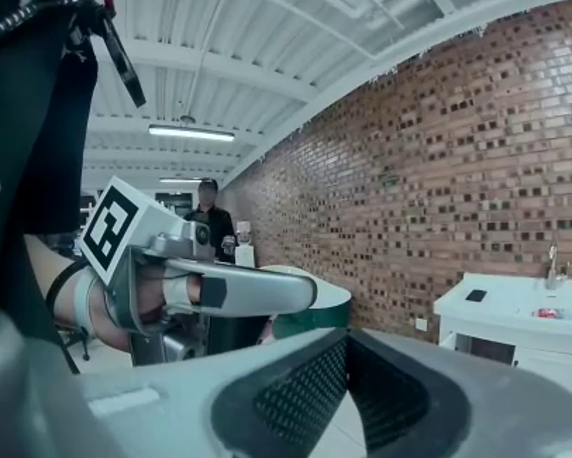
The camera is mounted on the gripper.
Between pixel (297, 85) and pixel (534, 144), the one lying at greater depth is pixel (297, 85).
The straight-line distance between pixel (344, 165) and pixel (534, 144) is 1.56m.
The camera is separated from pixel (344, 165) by 1.95m.
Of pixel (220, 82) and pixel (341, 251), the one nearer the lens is pixel (341, 251).
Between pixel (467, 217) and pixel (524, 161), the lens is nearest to pixel (524, 161).
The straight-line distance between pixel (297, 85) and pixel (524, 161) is 2.50m.
